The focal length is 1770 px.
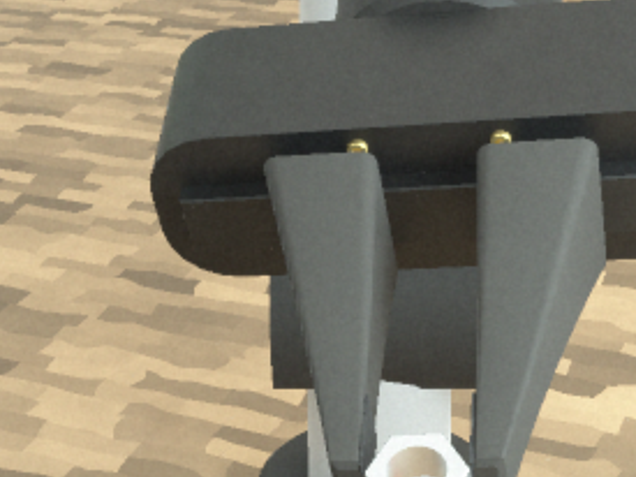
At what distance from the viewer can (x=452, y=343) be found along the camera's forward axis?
818mm

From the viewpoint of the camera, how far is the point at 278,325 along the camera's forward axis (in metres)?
0.815

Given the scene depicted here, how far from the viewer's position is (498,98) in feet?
1.377

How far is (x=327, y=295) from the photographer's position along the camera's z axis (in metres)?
0.400

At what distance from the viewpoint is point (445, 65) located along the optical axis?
1.416ft

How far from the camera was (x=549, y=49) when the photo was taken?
1.409 ft
